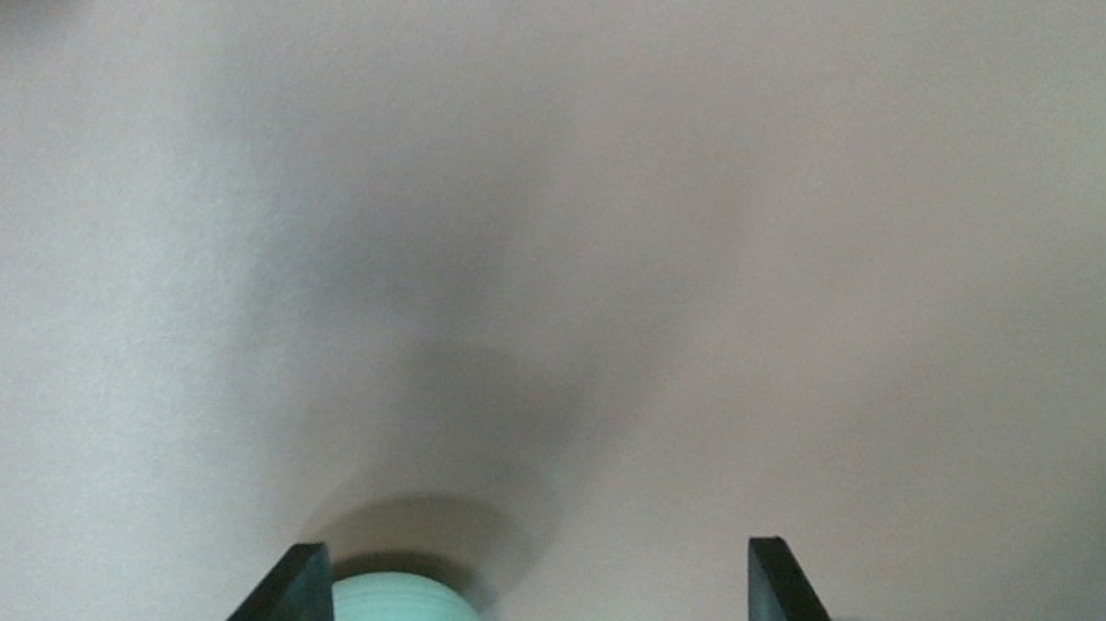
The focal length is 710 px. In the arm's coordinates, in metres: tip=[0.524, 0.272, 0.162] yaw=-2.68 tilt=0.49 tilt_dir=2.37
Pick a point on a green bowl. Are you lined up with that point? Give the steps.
Green bowl: at (407, 605)
Going straight down, the gripper lands at: (491, 222)
Error right in the picture ≈ -0.064 m
Error up in the picture ≈ -0.197 m
Picture right, in the arm's axes = (cos(yaw), sin(yaw)) = (cos(-2.68), sin(-2.68)) = (-0.895, -0.445)
Picture up, in the arm's axes = (-sin(yaw), cos(yaw)) = (0.445, -0.895)
Move = error right × picture right + error up × picture up = -0.064 × (-0.895, -0.445) + (-0.197) × (0.445, -0.895) = (-0.030, 0.205) m
Target = tip + move = (0.524, 0.272) + (-0.030, 0.205) = (0.494, 0.477) m
Length of the move = √((-0.030)² + 0.205²) = 0.207 m
Lined up (within 0.02 m)? 0.207 ≥ 0.02, so no
